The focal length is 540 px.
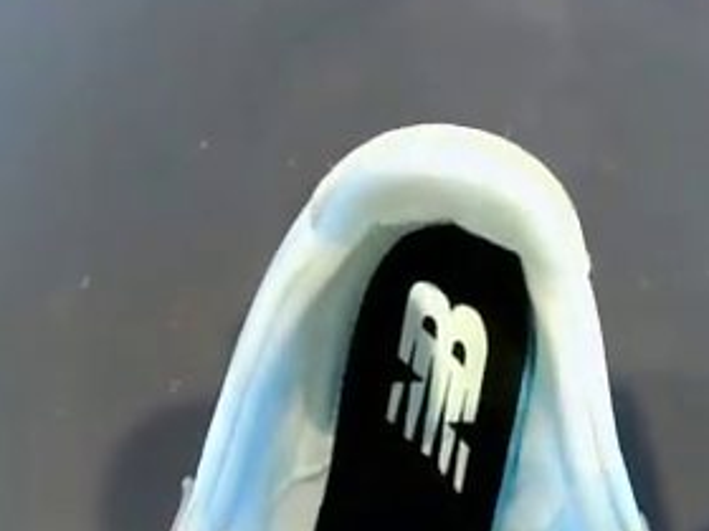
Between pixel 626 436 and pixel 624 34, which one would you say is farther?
pixel 624 34

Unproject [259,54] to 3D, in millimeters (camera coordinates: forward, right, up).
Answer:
(232, -46, 98)

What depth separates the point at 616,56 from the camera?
223mm

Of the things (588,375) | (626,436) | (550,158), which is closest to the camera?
(588,375)

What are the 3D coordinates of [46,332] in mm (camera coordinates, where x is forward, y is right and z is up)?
(211, -139, -24)

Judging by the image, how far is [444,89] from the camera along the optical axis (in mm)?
222

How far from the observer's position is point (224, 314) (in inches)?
8.16

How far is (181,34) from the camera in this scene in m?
0.238

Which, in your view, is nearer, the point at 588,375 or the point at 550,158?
the point at 588,375

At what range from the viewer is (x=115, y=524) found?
0.192 m

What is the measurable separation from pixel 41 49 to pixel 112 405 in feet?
0.655

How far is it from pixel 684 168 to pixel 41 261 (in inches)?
11.68

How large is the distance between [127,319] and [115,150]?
0.258ft

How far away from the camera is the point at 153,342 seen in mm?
207

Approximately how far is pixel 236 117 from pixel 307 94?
0.105 ft

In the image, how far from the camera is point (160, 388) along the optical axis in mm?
203

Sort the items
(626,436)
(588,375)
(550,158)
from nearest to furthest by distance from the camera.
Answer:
1. (588,375)
2. (626,436)
3. (550,158)

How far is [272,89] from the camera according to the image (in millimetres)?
227

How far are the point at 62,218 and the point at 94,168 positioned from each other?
27 mm

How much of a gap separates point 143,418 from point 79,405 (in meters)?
0.033

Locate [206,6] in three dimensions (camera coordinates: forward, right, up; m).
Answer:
(0.241, -0.078, 0.131)

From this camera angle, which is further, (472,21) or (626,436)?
(472,21)

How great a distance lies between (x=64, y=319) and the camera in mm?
212
